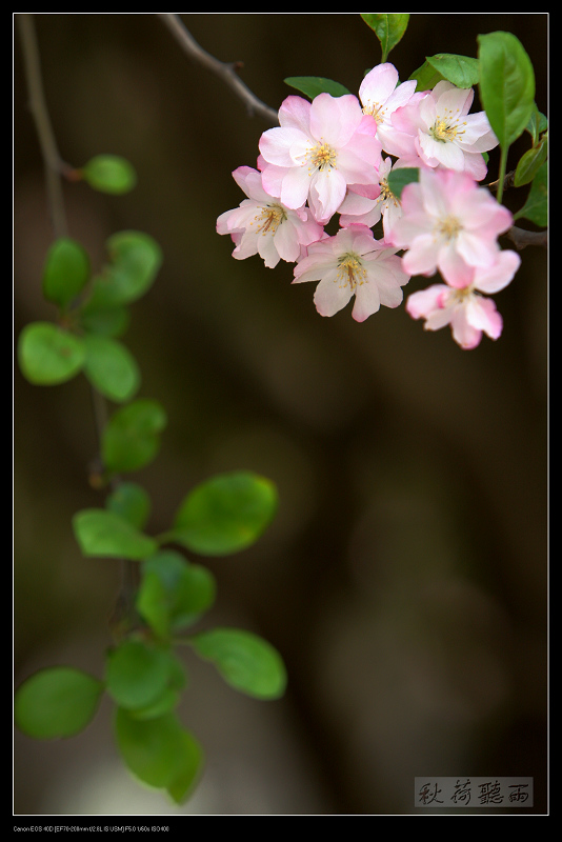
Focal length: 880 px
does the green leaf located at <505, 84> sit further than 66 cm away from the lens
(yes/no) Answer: No
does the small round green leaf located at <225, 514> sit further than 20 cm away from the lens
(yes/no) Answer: Yes
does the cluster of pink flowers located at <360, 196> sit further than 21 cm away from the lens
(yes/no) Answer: Yes
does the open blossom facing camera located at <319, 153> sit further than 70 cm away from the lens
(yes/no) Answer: No
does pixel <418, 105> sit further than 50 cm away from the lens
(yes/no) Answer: No
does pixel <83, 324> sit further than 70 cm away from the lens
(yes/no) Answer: No
